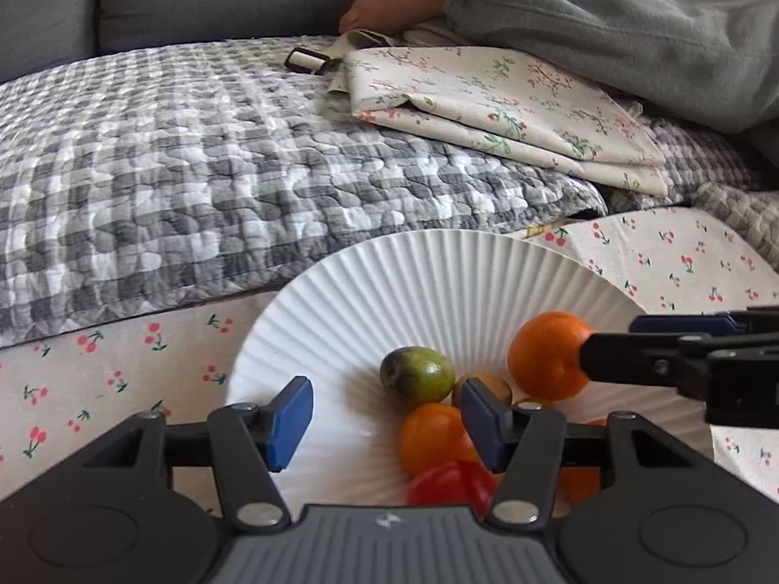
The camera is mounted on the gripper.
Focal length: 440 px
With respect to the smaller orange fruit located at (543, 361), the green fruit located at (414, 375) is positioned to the left in the frame.
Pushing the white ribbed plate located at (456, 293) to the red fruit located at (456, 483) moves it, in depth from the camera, closer
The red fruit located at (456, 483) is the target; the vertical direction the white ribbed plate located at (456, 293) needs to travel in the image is down.
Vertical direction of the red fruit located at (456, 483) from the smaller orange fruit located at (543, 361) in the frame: down
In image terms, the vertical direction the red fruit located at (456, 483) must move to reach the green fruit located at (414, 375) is up.
